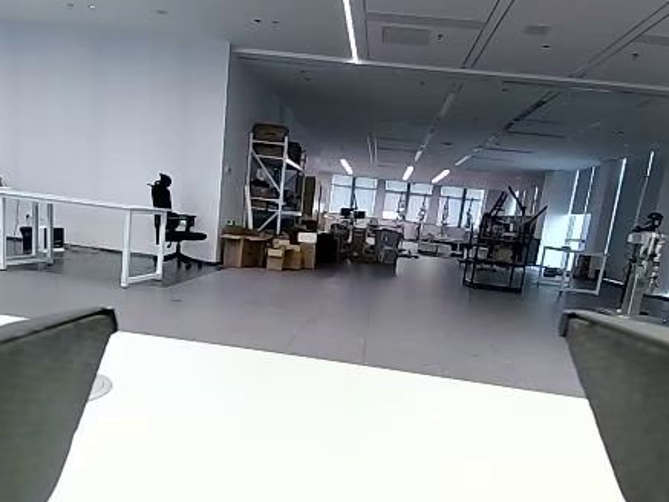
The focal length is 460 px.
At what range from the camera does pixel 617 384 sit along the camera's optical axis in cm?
7.7

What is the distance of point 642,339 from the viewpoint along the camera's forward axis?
0.231ft

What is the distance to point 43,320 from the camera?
0.259 feet

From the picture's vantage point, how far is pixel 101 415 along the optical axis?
30.0 cm

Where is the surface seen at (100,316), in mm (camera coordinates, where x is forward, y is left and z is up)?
(94, 47, -13)

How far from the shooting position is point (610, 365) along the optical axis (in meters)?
0.079

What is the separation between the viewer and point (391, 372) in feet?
1.382

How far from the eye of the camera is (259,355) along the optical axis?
0.431 m

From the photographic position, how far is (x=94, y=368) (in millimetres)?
92

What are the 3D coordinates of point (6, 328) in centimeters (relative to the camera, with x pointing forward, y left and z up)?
(6.9, 4.8, -1.2)

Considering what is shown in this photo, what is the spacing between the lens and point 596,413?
0.278 feet

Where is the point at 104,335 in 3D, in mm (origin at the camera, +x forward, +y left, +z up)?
(96, 47, -18)

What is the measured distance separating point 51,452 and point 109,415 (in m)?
0.256
